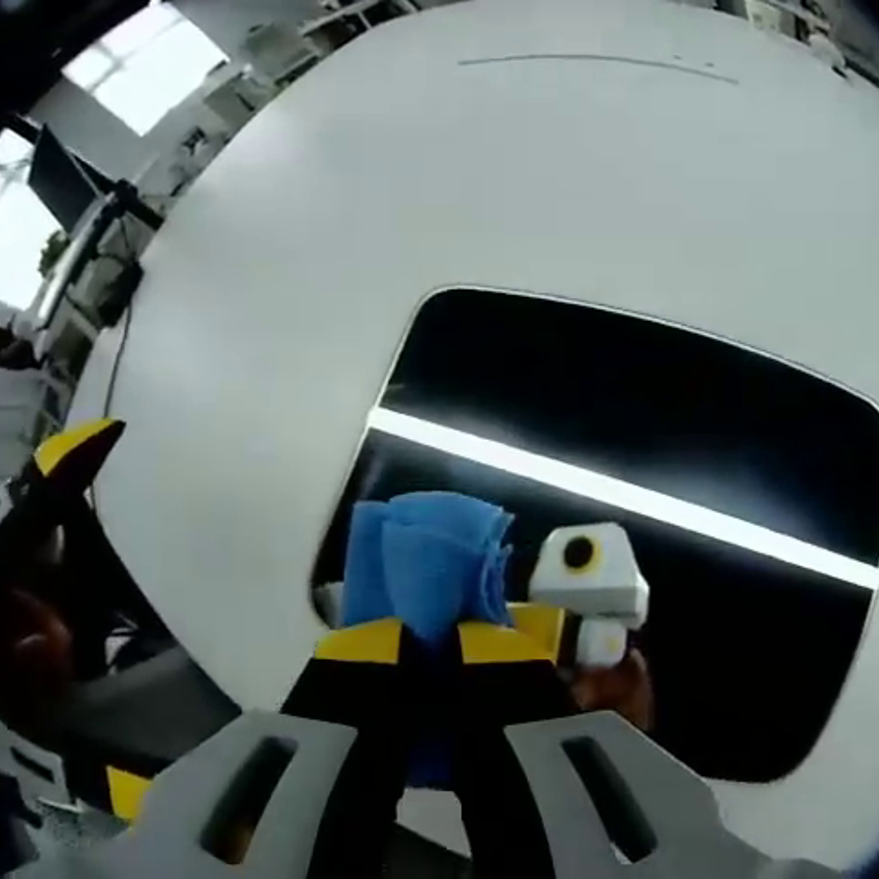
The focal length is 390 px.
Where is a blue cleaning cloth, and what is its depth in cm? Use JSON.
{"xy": [427, 553], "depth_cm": 10.7}
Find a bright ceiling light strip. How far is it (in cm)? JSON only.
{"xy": [548, 471], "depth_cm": 12.8}
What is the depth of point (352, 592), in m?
0.12
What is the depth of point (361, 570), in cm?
11.5
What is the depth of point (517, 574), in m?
0.12
